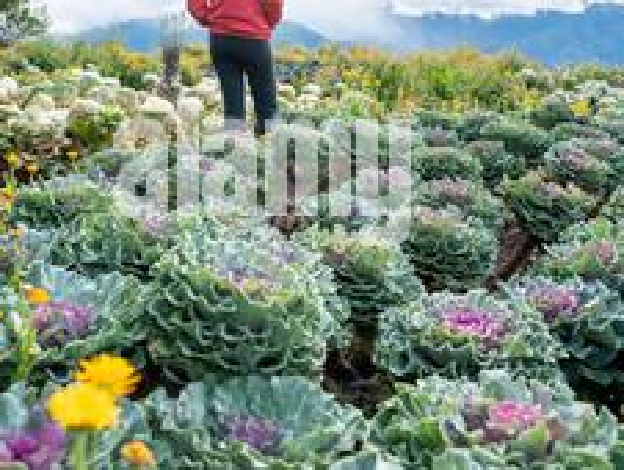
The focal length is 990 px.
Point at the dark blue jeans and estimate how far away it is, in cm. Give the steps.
Pixel: (244, 70)
Edges: (233, 37), (260, 131)
Size in pixels = √((260 − 233)² + (131 − 37)²) = 98 px
Actual size ≈ 43.4 cm
Distance = focal length × actual size / size in pixels = 990 × 43.4 / 98 = 438.4 cm
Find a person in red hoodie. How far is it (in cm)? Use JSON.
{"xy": [238, 6], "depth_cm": 426.8}
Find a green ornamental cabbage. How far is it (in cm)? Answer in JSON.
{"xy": [525, 440], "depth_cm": 154.1}
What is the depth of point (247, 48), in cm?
435.2
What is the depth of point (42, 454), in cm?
132.2
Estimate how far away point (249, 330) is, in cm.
190.2
